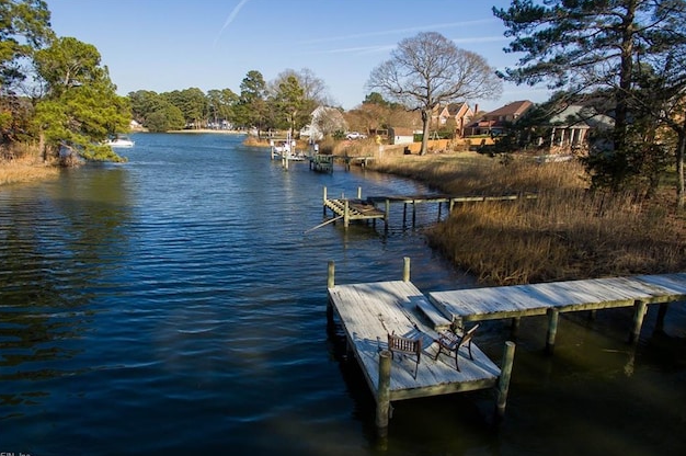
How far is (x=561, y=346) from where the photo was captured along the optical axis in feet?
34.6

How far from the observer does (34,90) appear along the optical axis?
37.9m

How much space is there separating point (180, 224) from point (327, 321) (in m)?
13.3

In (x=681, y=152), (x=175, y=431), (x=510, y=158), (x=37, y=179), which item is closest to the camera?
(x=175, y=431)

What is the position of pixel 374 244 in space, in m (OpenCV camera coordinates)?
(1.40, 0.76, 19.65)

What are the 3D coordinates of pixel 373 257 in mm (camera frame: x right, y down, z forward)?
(1218, 1172, 17728)

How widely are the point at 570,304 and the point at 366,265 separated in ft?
25.3

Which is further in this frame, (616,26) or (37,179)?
(37,179)

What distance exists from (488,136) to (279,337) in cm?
5863

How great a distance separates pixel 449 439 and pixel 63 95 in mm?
42026

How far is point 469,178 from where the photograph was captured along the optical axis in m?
31.7

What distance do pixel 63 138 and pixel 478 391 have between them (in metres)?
40.5

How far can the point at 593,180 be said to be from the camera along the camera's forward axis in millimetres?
19742

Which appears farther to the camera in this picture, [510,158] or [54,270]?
[510,158]

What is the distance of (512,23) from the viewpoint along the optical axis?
20207mm

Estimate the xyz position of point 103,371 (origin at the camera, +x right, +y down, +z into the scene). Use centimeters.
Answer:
(-502, 300, 922)

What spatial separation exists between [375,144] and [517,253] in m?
45.6

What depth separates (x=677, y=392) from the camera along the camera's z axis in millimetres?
8849

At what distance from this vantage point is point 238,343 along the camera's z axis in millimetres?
10429

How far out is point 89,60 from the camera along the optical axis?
127 ft

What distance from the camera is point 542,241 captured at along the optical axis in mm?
15254

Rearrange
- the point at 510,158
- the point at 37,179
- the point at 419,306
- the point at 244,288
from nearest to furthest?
the point at 419,306 < the point at 244,288 < the point at 510,158 < the point at 37,179

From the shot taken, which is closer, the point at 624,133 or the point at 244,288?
the point at 244,288
